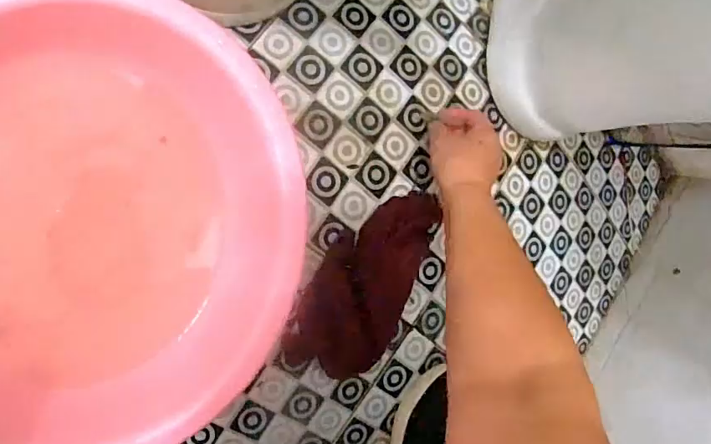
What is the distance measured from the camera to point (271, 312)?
1.188 ft

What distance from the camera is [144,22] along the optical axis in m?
0.326

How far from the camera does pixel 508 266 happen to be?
13.46 inches

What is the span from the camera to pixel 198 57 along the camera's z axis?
36.3 centimetres

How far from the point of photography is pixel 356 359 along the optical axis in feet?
1.635

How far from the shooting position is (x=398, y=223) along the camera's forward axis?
50.9cm

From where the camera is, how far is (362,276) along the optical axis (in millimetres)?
496

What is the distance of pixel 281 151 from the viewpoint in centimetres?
35.5

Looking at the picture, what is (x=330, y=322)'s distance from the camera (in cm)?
48.3
